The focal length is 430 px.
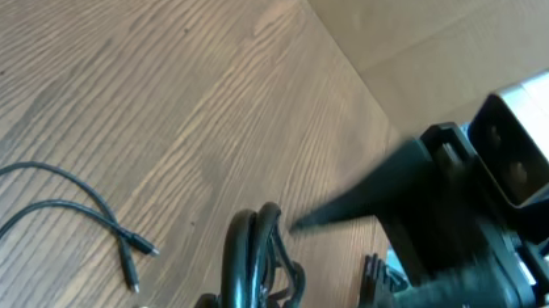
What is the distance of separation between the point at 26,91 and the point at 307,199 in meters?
0.392

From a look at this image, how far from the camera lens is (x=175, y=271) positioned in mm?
400

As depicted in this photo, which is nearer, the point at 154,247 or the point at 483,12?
the point at 154,247

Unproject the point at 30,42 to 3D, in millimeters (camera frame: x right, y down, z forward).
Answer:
(-217, -99, 367)

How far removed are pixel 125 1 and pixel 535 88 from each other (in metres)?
0.431

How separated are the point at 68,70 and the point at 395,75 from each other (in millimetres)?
701

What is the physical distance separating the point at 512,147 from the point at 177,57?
16.19 inches

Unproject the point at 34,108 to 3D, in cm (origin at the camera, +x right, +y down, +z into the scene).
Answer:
(-20.3, -3.9, 34.8)

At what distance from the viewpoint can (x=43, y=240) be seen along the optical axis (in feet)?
1.037

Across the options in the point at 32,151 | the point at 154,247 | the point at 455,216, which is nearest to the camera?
the point at 455,216

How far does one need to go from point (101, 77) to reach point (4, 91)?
0.097 metres

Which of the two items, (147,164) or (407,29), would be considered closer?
(147,164)

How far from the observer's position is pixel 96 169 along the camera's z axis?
37.4cm

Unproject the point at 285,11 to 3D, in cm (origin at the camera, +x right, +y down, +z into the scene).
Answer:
(1.8, -25.7, 78.1)

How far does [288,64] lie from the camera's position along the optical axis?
2.348 feet

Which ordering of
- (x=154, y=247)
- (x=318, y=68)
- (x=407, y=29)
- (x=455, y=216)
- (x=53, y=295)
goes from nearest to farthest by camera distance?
(x=455, y=216) → (x=53, y=295) → (x=154, y=247) → (x=318, y=68) → (x=407, y=29)

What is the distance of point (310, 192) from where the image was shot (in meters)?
0.632

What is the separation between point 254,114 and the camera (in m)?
0.591

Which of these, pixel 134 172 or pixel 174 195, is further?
pixel 174 195

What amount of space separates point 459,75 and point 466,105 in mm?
72

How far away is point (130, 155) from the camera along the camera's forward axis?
407 millimetres

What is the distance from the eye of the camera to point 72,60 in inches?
15.54

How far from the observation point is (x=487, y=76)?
873 mm
